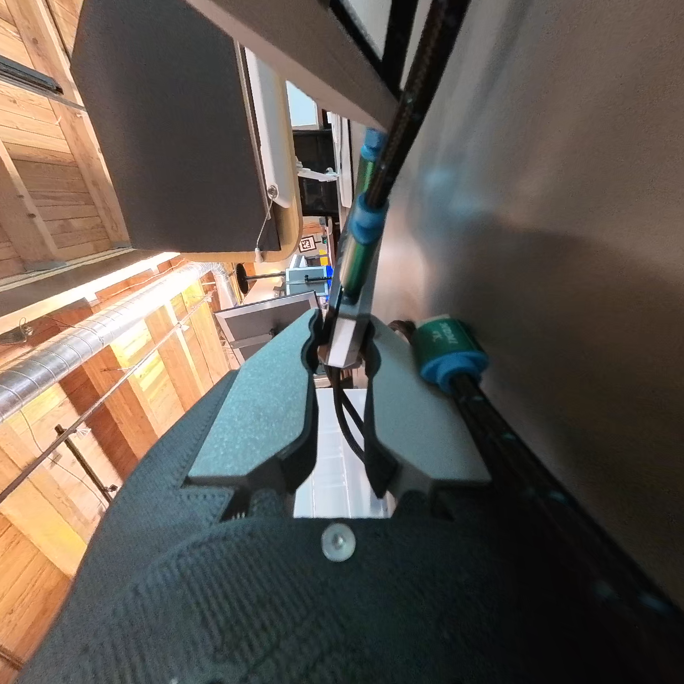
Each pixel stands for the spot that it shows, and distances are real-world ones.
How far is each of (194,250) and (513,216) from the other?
43.5 centimetres

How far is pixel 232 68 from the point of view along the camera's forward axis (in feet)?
0.906

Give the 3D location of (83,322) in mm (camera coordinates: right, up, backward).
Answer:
(-2044, 151, -2273)

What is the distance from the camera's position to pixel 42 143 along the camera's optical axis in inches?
113.44

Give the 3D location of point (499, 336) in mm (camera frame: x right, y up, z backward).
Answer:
(46, 2, -84)

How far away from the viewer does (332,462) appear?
24.4cm

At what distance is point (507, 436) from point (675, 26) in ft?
0.231

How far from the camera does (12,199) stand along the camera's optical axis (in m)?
2.322

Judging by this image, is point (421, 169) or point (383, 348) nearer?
point (383, 348)

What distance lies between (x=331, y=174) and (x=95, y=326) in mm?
2733

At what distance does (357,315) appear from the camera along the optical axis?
0.358ft

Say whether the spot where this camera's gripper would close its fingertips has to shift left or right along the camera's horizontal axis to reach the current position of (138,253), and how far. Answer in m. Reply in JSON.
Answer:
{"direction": "left", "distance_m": 2.387}

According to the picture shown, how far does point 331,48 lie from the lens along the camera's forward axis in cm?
6.4

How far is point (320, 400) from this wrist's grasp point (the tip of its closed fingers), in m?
0.153

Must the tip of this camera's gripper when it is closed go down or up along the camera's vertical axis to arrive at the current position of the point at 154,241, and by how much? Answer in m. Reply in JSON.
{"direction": "up", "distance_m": 0.155}

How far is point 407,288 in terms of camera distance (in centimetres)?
17.4

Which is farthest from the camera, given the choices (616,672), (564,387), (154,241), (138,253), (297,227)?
(138,253)

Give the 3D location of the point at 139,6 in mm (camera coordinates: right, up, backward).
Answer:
(-211, 350, -299)

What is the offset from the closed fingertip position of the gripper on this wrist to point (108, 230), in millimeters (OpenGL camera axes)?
(-2924, 1381, -3436)

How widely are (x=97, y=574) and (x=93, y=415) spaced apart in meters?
4.107

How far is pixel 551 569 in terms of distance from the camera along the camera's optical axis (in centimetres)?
5.0

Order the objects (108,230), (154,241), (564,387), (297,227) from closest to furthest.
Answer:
1. (564,387)
2. (297,227)
3. (154,241)
4. (108,230)

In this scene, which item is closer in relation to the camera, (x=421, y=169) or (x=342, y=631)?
(x=342, y=631)

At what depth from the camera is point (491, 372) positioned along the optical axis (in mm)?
91

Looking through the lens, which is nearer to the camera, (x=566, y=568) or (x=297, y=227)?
(x=566, y=568)

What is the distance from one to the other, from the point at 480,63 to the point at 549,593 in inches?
4.75

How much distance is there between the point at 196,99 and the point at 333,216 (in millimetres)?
1551
